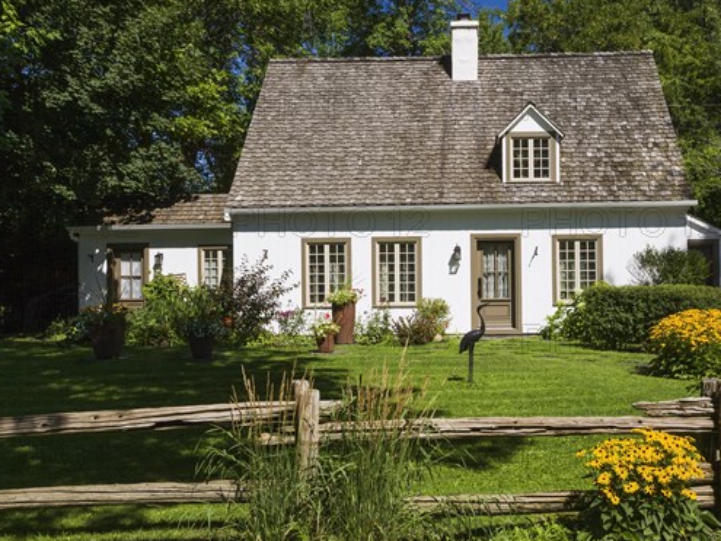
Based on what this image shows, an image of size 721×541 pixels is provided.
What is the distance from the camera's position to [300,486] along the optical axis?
15.7 feet

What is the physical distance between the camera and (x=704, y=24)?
34.8 meters

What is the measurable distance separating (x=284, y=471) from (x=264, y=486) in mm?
151

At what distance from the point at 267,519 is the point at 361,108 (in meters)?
17.3

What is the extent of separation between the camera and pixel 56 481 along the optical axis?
6854 millimetres

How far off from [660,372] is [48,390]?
8670 mm

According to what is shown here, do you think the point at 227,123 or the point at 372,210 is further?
the point at 227,123

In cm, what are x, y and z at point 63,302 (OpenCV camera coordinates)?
(-862, 93, 2301)

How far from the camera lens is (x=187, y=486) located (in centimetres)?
520

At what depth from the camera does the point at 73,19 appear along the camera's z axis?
20711mm

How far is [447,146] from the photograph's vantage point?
20.0 metres

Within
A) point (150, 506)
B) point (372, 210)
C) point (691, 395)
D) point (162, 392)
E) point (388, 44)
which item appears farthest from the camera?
point (388, 44)

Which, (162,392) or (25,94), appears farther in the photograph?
(25,94)

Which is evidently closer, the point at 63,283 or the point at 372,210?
the point at 372,210

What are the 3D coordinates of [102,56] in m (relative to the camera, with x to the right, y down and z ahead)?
(-6.92, -5.75, 21.19)

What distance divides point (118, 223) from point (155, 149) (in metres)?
3.38

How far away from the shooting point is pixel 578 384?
1081 centimetres

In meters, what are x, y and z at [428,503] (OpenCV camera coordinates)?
(0.45, 1.52, 5.15)

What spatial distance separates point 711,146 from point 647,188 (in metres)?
12.1

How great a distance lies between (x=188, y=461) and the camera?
294 inches

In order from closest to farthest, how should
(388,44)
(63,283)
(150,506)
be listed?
(150,506) → (63,283) → (388,44)

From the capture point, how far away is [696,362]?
9985 millimetres

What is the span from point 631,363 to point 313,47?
25.9 meters
